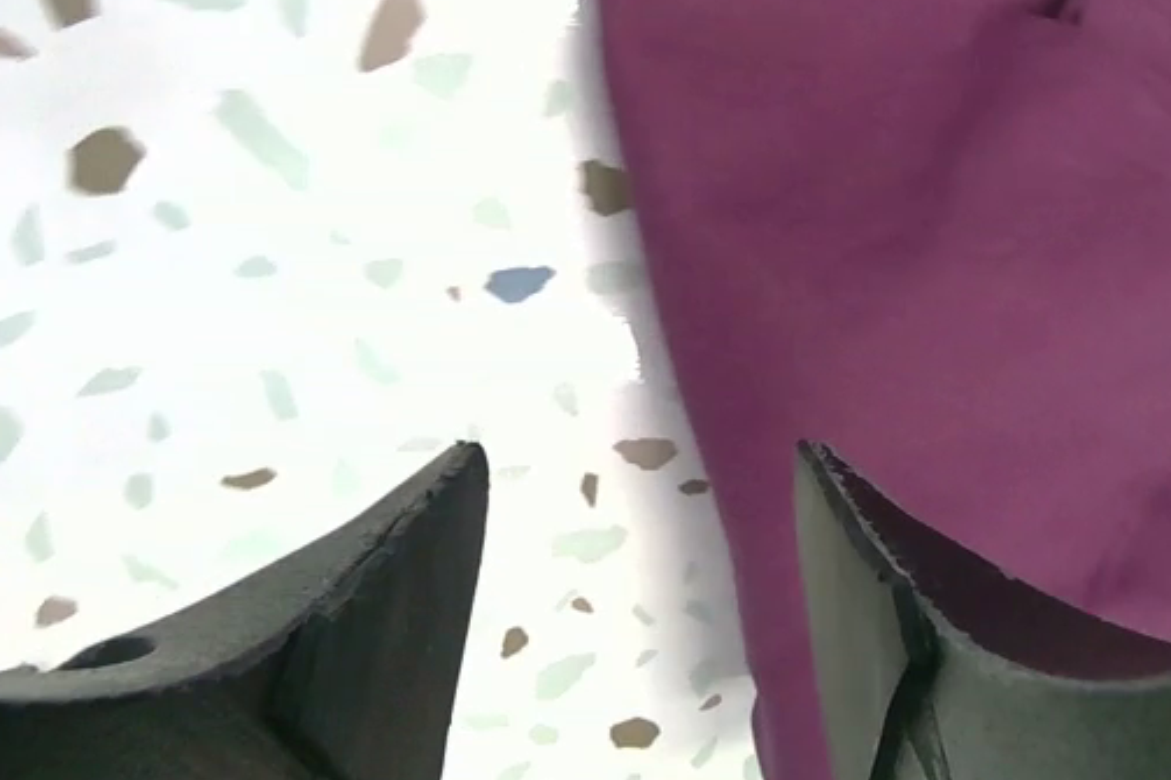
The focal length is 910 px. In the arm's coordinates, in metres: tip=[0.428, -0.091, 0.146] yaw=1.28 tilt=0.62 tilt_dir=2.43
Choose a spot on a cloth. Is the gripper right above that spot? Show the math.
Cloth: at (1016, 47)
Going straight down, the gripper lands at: (535, 266)
Error right in the picture ≈ 0.145 m
Error up in the picture ≈ 0.063 m
Picture right, in the arm's axes = (cos(yaw), sin(yaw)) = (cos(1.28), sin(1.28)) = (0.287, 0.958)
Picture up, in the arm's axes = (-sin(yaw), cos(yaw)) = (-0.958, 0.287)
Move = error right * picture right + error up * picture up = 0.145 * (0.287, 0.958) + 0.063 * (-0.958, 0.287) = (-0.019, 0.157) m
Target = tip + move = (0.428, -0.091) + (-0.019, 0.157) = (0.409, 0.066) m
Length of the move = sqrt((-0.019)^2 + 0.157^2) = 0.158 m
Lined up (within 0.02 m)? 0.158 >= 0.02, so no
